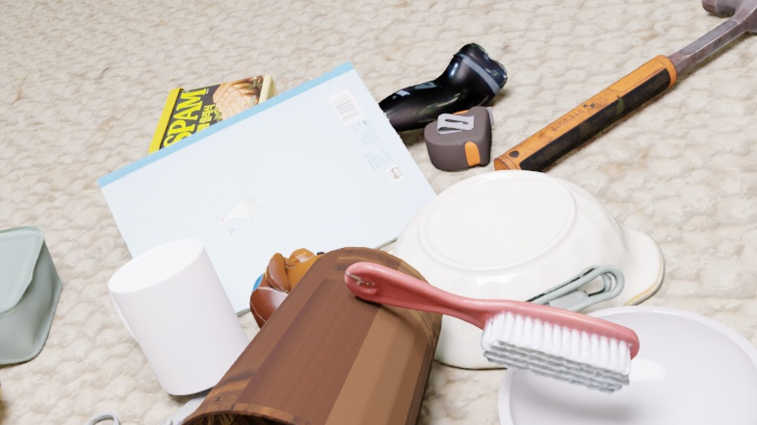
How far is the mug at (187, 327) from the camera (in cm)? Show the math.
Opposite edges: (146, 251), (214, 386)
True size ≈ 11.3 cm
Apparent size = √((214 − 146)² + (386 − 251)²) = 151 px
Focal length ≈ 880 px
Depth = focal length × true size / apparent size = 880 × 11.3 / 151 = 65.9 cm
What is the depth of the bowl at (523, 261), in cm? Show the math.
Opposite edges: (436, 357), (661, 254)
True size ≈ 18.0 cm
Apparent size = √((661 − 436)² + (357 − 254)²) = 247 px
Depth = focal length × true size / apparent size = 880 × 18.0 / 247 = 64.1 cm
